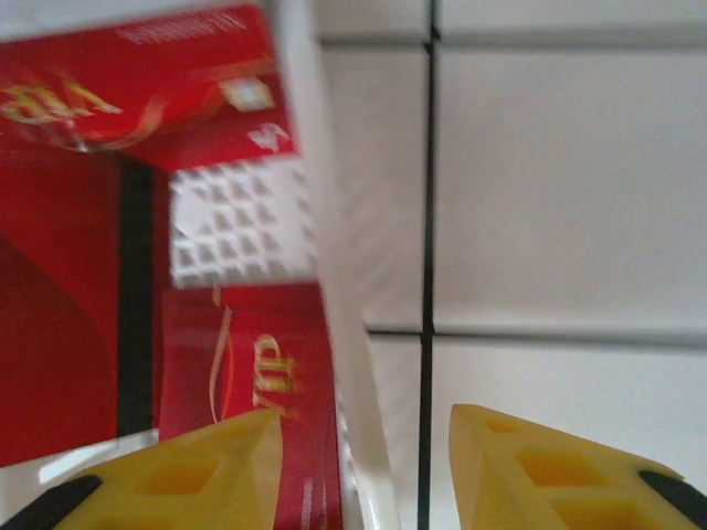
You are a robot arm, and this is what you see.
- distance from camera to the red card at x=249, y=375: 141mm
- the spot at x=261, y=57 depth from viewpoint: 108mm
- direct distance the red card at x=249, y=375–the spot at x=614, y=317: 120mm
- estimated depth of the spot at x=626, y=322: 140mm
- true distance the spot at x=170, y=97 to the spot at x=149, y=234: 48mm
- camera-to-spot at x=170, y=97 distance: 120mm
- nearest pick (the spot at x=413, y=244, the spot at x=283, y=109): The spot at x=283, y=109
- line length the spot at x=261, y=57 to the spot at x=413, y=244: 73mm
